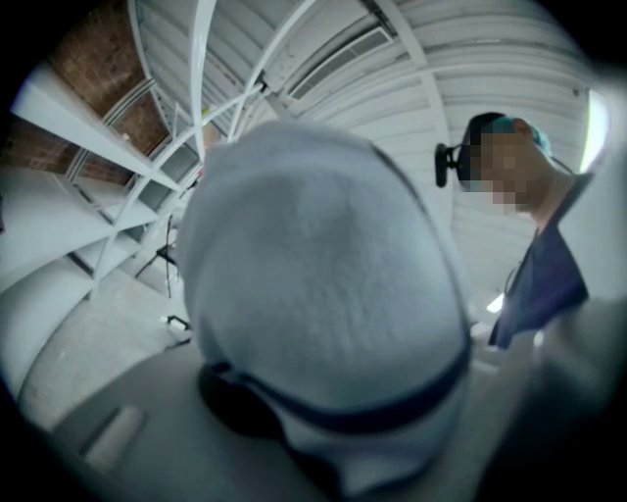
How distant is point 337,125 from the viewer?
157.7cm

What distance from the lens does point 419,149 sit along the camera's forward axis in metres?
1.242

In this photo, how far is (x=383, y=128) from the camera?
4.241 ft

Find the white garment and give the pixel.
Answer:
(323,285)

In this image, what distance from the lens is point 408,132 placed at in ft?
3.820

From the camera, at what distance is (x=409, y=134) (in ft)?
3.859

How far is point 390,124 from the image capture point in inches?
46.94

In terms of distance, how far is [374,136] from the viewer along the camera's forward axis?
1.452m
